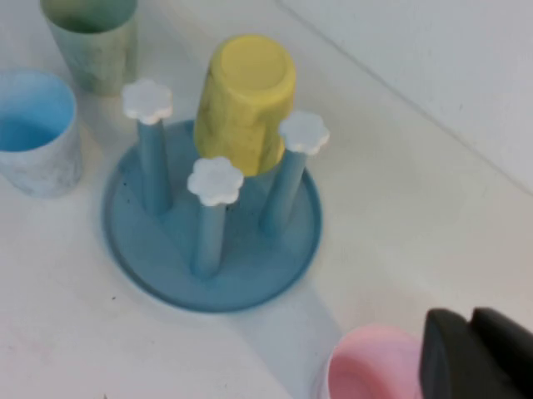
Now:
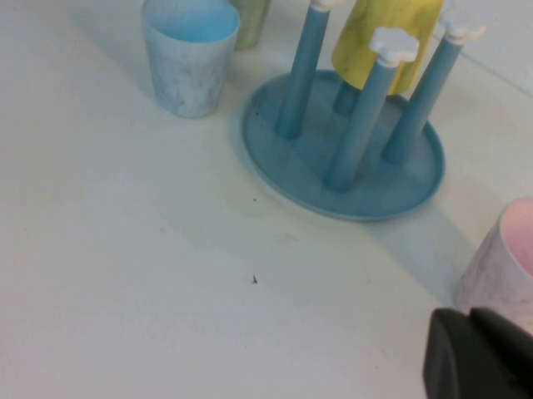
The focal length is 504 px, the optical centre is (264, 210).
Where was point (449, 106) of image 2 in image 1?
[341, 148]
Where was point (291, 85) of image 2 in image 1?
[143, 174]
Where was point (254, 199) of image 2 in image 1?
[112, 299]
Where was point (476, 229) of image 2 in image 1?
[348, 305]
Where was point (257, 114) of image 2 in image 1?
[125, 185]
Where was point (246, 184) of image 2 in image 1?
[105, 279]
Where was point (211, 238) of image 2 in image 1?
[61, 355]
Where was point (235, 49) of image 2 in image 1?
[106, 96]
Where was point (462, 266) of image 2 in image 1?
[326, 353]
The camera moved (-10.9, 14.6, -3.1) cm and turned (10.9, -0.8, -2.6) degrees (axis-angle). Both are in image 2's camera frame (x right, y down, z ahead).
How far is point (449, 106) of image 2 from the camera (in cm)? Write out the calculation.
Match in image 1: (341, 148)
Lens distortion: small
Without the rotation = (341, 148) rotated by (-10.9, 0.8, 2.6) degrees = (348, 248)
Shift in y = 248 - 106 = 142 px
Pixels from centre = 248 - 210 = 38 px
Depth = (focal length × move down - pixels from centre × move ahead) / shift = (504 × 14.6 - 38 × (-3.1)) / 142 = (7358.4 - (-117.8)) / 142 = 7476.2 / 142 = 52.6 cm
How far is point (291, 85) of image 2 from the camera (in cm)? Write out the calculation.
Match in image 1: (143, 174)
Lens distortion: small
Without the rotation = (143, 174) rotated by (-10.9, 0.8, 2.6) degrees = (150, 265)
Shift in y = 265 - 85 = 180 px
Pixels from centre = 265 - 210 = 55 px
Depth = (focal length × move down - pixels from centre × move ahead) / shift = (504 × 14.6 - 55 × (-3.1)) / 180 = (7358.4 - (-170.5)) / 180 = 7528.9 / 180 = 41.8 cm
